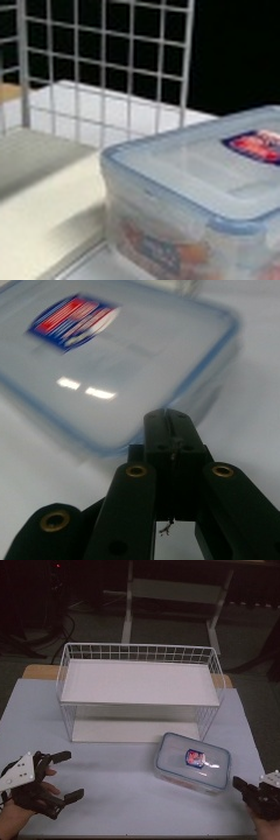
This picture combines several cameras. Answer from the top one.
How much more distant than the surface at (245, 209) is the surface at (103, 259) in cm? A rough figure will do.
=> 7cm
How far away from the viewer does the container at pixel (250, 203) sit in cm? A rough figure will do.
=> 32cm
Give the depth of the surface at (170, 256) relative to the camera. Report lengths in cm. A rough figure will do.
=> 34cm
